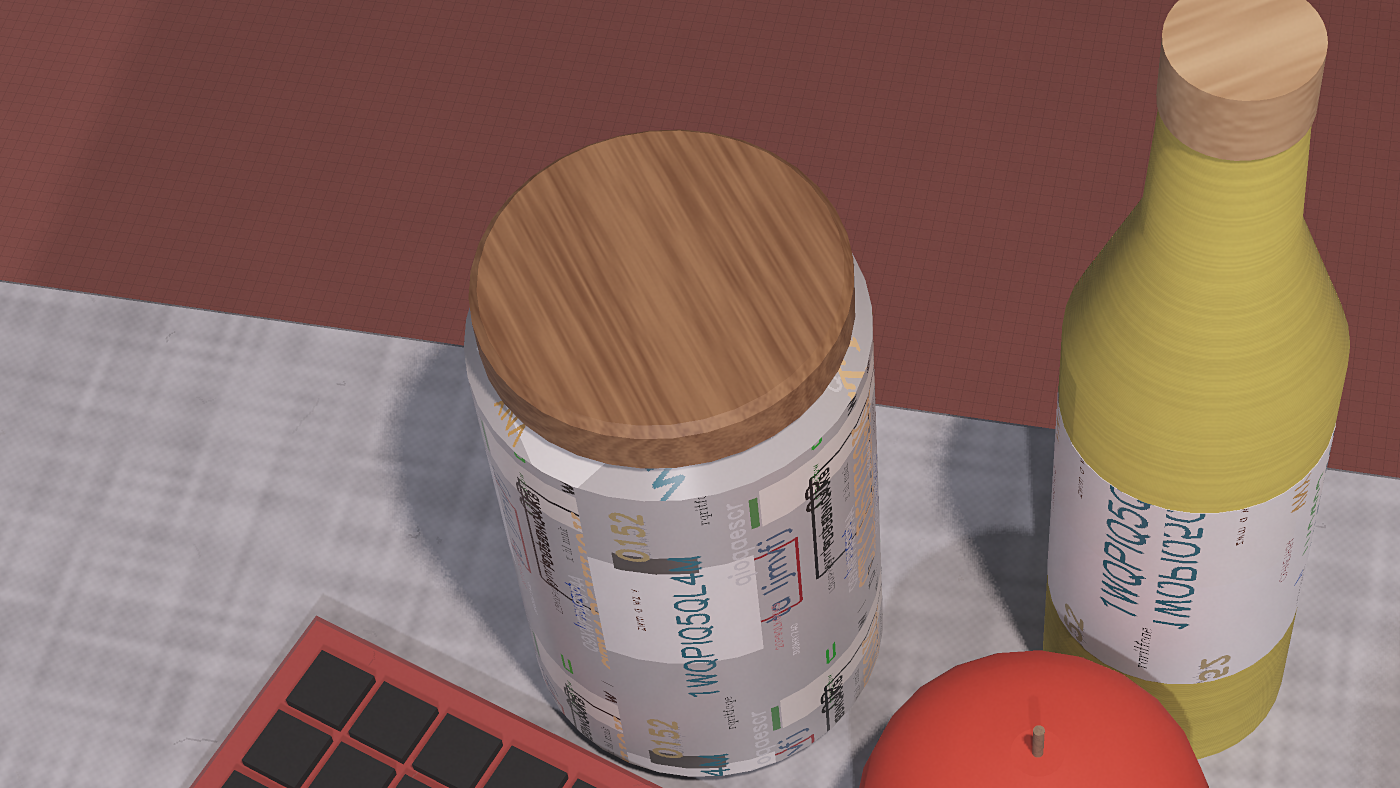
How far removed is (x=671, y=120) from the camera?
1905 millimetres

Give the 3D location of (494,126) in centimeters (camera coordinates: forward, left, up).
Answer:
(191.3, 14.2, 18.5)

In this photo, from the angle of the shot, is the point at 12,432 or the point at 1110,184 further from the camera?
the point at 1110,184

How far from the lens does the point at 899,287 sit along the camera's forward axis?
1.81 m

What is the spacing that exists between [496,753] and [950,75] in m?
1.29

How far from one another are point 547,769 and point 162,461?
0.506ft

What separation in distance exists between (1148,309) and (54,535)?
1.075ft

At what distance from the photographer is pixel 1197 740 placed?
2.204 ft

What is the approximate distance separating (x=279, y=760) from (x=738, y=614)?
133 millimetres

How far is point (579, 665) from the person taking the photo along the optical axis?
65.4 centimetres

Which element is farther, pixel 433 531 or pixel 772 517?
pixel 433 531

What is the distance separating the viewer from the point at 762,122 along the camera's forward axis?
6.227ft

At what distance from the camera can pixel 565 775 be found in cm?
67.1

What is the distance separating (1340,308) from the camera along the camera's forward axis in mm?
577

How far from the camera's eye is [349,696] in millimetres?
688

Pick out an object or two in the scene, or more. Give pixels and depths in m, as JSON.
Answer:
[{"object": "jar", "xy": [683, 446], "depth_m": 0.567}]

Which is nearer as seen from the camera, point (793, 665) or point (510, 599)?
point (793, 665)

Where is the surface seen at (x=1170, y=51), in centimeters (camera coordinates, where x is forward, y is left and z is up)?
(50.7, -8.6, 6.3)
